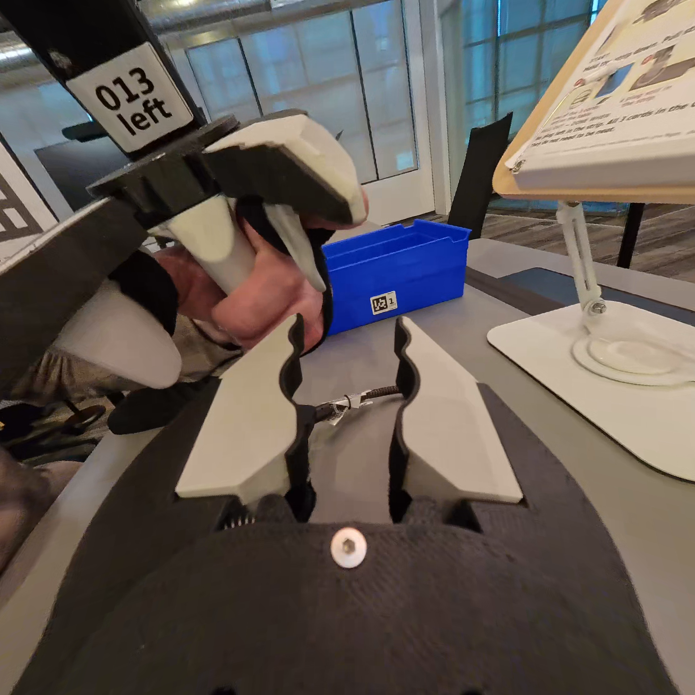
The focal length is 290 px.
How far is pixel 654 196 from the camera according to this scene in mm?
181

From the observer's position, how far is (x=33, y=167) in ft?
11.872

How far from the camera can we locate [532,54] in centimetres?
438.7

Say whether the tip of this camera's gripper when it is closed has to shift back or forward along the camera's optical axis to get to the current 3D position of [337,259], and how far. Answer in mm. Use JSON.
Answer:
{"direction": "forward", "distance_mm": 447}

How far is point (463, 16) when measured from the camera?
383.4 cm

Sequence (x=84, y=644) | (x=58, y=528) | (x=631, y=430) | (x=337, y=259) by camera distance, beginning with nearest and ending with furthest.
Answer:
(x=84, y=644) → (x=631, y=430) → (x=58, y=528) → (x=337, y=259)

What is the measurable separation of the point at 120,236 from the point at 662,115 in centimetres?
31.3

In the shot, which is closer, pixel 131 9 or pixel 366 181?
pixel 131 9

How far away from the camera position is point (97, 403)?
215.2 centimetres

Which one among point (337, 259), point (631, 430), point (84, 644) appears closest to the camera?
point (84, 644)

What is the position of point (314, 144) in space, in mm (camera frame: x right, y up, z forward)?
(-8, 47, 67)

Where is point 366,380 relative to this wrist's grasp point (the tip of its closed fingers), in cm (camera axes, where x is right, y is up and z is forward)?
(2.2, -5.4, 19.2)

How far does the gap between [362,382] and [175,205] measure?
256 mm

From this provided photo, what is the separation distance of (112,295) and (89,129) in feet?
13.292

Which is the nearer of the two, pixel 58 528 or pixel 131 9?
pixel 131 9

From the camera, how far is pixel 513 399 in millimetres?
268

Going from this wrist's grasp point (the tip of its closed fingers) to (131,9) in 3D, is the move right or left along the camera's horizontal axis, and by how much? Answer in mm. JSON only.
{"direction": "left", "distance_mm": 86}

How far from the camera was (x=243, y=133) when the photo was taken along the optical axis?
0.332ft

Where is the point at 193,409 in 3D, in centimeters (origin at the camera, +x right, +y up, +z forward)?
(-4.3, -1.7, 8.1)

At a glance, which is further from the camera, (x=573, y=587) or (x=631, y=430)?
(x=631, y=430)

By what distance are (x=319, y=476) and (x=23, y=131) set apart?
5.928 metres

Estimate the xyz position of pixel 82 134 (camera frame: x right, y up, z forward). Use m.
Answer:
(-2.489, 1.999, 2.741)

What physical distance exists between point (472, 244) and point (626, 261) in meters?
1.307

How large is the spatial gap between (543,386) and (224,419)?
0.955 ft

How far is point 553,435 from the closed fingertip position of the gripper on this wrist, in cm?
19.6

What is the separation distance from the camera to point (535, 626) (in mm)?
41

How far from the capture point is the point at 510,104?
15.264 ft
